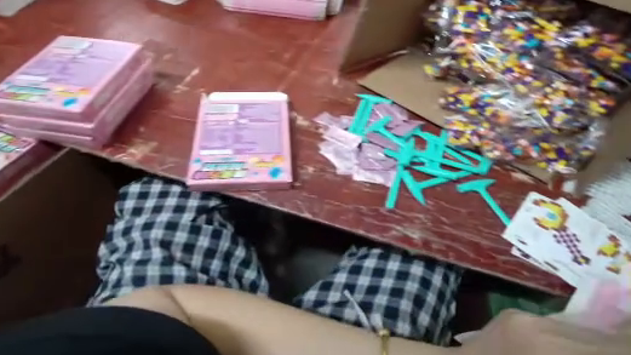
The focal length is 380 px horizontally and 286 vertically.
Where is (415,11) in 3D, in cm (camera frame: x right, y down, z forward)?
(15.7, -33.6, 53.4)

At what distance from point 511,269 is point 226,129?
42.6 centimetres

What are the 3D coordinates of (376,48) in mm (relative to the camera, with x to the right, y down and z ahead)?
(102, -280, 592)

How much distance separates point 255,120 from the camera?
553 millimetres

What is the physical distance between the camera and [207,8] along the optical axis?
0.76 metres

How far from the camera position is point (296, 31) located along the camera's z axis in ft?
2.34

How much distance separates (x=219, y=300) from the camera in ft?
1.02

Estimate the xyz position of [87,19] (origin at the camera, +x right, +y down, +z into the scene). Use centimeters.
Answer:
(-48.1, -42.7, 71.3)

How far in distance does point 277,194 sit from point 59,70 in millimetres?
370

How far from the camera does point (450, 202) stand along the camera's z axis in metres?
0.55

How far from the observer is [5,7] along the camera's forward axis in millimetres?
670

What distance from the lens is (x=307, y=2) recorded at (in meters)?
0.66

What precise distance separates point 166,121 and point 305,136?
0.21 meters

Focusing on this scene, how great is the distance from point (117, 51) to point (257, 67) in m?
0.23

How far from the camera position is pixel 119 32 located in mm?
697

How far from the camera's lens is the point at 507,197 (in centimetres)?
56.8
